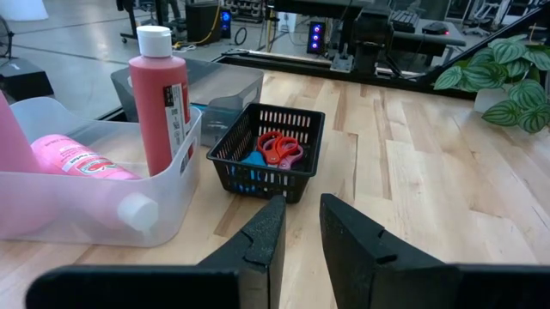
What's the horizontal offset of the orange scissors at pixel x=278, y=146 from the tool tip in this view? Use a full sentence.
Lining my fingers up with the orange scissors at pixel x=278, y=146 takes a sideways move of 1.0 centimetres left.
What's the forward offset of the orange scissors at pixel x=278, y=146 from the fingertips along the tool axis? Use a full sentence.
To be level with the orange scissors at pixel x=278, y=146, the gripper must still advance 26.5 centimetres.
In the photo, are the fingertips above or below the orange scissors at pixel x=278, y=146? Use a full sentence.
In the photo, the fingertips are below the orange scissors at pixel x=278, y=146.
